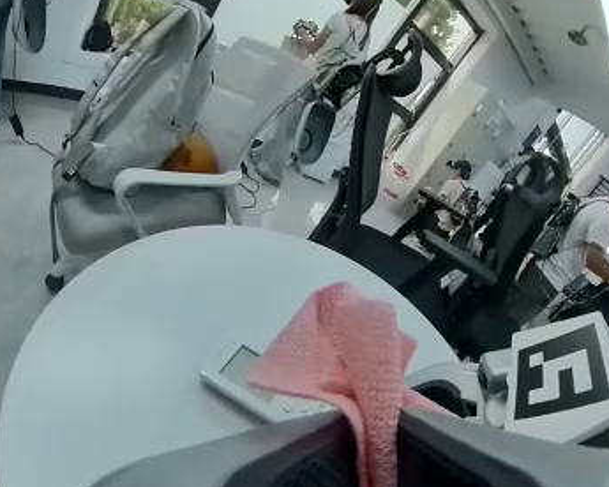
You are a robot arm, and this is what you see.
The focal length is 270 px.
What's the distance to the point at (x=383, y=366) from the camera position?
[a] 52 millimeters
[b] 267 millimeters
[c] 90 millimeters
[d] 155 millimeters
[c] 90 millimeters
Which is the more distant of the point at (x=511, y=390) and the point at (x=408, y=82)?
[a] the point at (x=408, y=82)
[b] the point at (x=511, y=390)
[a] the point at (x=408, y=82)
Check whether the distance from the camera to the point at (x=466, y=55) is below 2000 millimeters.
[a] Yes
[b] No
[b] No
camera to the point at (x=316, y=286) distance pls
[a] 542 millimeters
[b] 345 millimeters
[b] 345 millimeters
